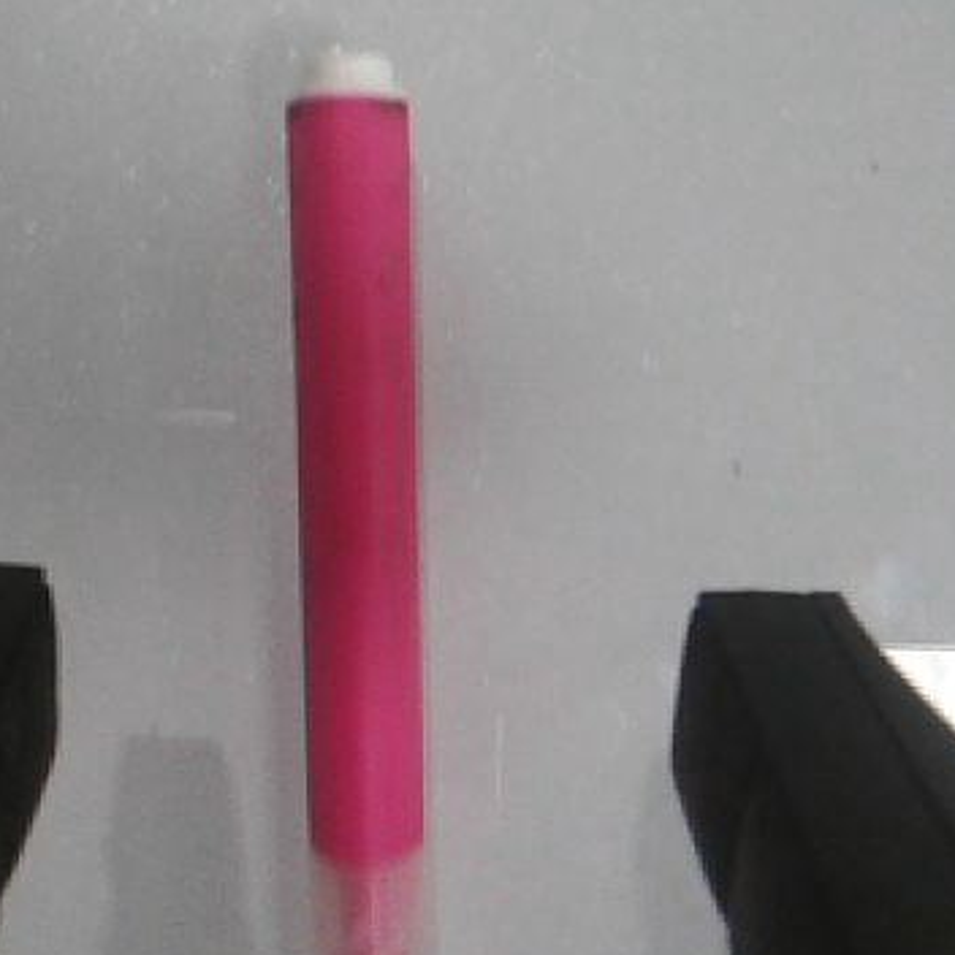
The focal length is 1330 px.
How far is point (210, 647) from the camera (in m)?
0.179
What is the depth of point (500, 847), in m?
0.179
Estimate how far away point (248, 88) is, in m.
0.177
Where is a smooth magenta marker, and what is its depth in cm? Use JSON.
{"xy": [354, 115], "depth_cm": 16.3}
